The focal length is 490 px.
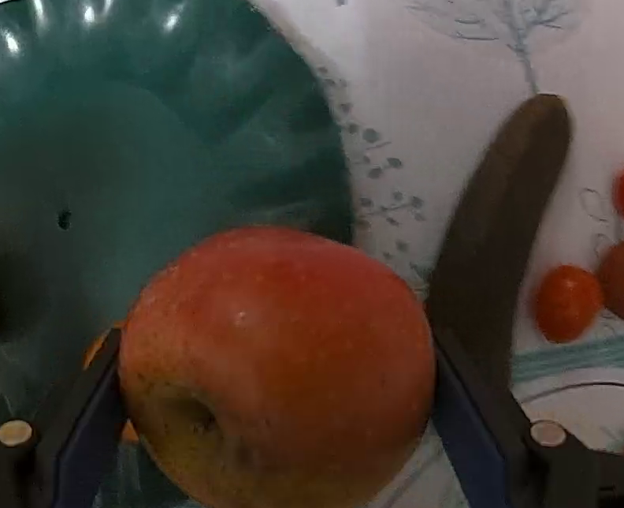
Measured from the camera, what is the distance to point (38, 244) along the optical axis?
7.46 inches

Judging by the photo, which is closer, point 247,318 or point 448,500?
point 247,318

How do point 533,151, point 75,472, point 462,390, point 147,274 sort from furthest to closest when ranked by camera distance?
point 147,274 → point 533,151 → point 462,390 → point 75,472

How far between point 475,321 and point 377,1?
14.8 cm

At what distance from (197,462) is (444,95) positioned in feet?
0.566

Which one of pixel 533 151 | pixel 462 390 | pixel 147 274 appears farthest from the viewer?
pixel 147 274

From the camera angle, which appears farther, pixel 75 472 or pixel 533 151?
pixel 533 151

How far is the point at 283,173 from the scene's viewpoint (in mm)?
179

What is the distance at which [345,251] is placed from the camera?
9.8 centimetres

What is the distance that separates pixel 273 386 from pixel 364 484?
0.100 feet

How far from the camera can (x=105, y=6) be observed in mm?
187

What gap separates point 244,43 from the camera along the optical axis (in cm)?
17.8

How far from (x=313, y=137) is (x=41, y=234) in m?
0.127

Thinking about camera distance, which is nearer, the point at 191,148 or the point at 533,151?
the point at 533,151

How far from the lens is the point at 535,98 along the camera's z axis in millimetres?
171

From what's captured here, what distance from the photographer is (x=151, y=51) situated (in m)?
0.192

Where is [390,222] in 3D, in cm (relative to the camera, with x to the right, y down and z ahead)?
(3.1, -1.2, 19.0)

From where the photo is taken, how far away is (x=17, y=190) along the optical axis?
19.2cm

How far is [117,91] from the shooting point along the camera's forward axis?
19.5 centimetres

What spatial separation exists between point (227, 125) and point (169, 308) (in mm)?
117

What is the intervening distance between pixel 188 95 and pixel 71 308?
105 millimetres

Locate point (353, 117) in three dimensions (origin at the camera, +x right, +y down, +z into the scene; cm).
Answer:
(1.8, -5.7, 19.6)

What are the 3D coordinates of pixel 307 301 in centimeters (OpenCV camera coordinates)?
(-0.1, 0.8, 8.4)
